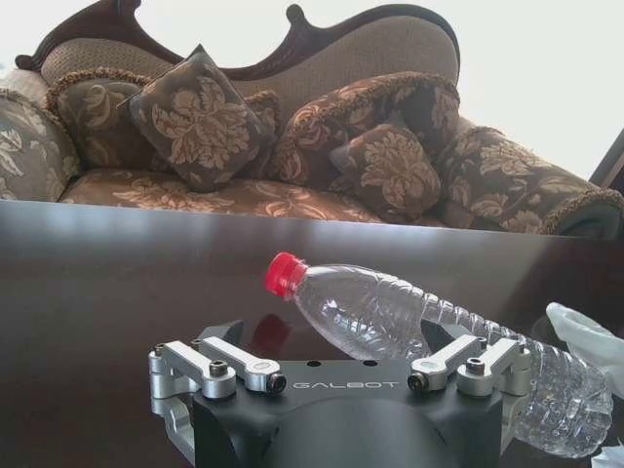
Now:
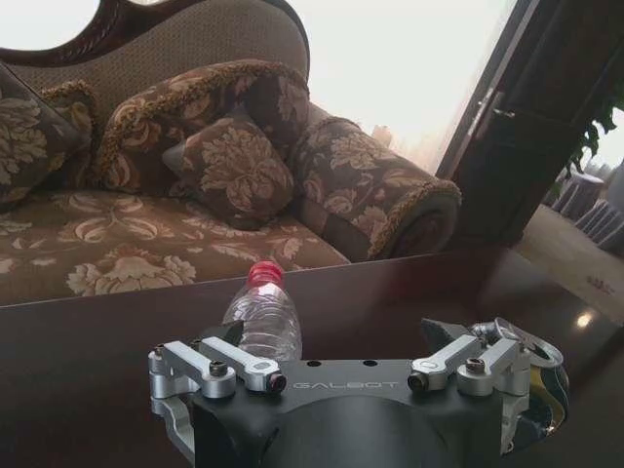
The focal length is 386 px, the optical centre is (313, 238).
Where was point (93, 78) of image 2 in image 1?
[280, 88]
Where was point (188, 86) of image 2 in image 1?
[355, 95]
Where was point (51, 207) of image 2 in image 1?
[244, 190]
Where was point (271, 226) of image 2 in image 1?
[418, 223]
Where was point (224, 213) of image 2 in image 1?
[378, 207]
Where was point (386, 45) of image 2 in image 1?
[539, 57]
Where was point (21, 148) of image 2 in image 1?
[233, 142]
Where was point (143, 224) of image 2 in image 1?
[314, 210]
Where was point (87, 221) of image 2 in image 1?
[272, 203]
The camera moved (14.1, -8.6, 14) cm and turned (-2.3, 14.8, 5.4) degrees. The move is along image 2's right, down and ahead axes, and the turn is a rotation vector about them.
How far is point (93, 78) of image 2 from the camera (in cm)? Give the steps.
In image 1: (280, 88)
Lens distortion: small
With the camera's turn undone = (280, 88) rotated by (2.3, -14.8, -5.4) degrees = (157, 69)
Parallax in x = 157 - 93 = 64 px
Pixels from centre = 157 - 313 = -156 px
Depth = (focal length × move right - pixels from centre × move ahead) / parallax = (386 × 14.1 - (-156) × 14) / 64 = (5442.6 - (-2184)) / 64 = 7626.6 / 64 = 119.2 cm
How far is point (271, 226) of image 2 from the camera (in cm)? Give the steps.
In image 1: (418, 223)
Lens distortion: small
With the camera's turn undone = (418, 223) rotated by (2.3, -14.8, -5.4) degrees = (314, 203)
Parallax in x = 314 - 271 = 43 px
Pixels from centre = 314 - 313 = 1 px
Depth = (focal length × move right - pixels from centre × move ahead) / parallax = (386 × 14.1 - 1 × 14) / 43 = (5442.6 - 14) / 43 = 5428.6 / 43 = 126.2 cm
